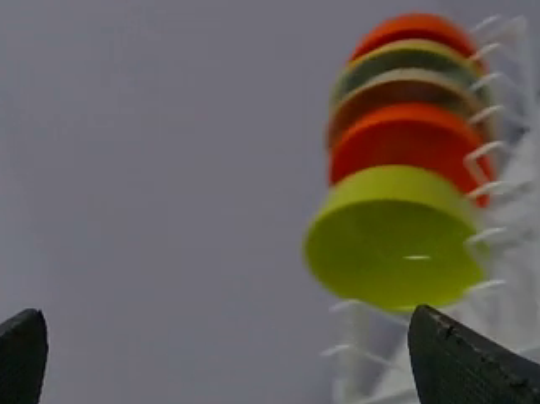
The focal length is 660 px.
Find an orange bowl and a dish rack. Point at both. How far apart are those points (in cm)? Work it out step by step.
Orange bowl: pixel (420, 136), depth ≈ 41.5 cm
Dish rack: pixel (517, 309), depth ≈ 67.1 cm
Gap across the image ≈ 22.1 cm
Depth gap = 67.1 − 41.5 = 25.6 cm
Total distance = √(gap across the image² + depth gap²) = √(22.1² + 25.6²) = 33.8 cm
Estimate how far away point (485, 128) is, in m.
0.42
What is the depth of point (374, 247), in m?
0.38
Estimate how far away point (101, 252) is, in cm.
69.8
